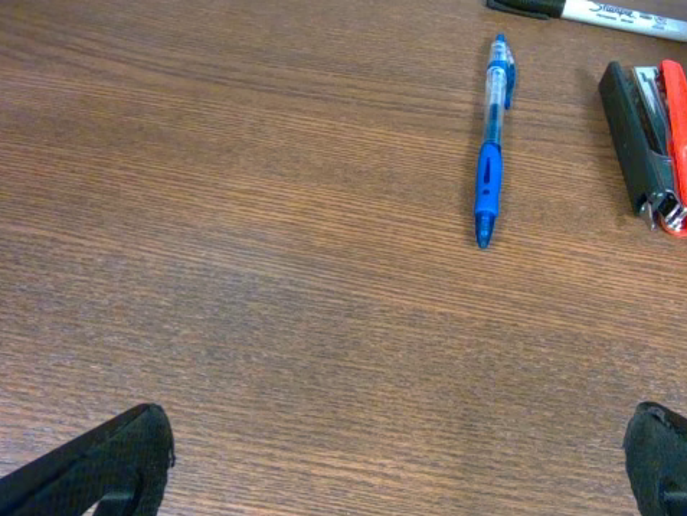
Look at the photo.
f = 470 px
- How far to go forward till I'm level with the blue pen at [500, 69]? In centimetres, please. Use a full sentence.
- The approach depth from the fingertips to the blue pen at [500, 69] is about 20.6 cm.
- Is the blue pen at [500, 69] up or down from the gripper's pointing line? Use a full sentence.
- To aim directly at the blue pen at [500, 69], the end effector must shift, in its own frame, up.
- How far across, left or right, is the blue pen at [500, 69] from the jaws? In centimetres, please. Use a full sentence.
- The left-right offset of the blue pen at [500, 69] with respect to the end effector is 5.3 cm to the right.
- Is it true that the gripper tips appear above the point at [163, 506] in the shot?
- Yes.
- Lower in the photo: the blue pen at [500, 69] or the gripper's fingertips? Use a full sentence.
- The gripper's fingertips are lower in the photo.
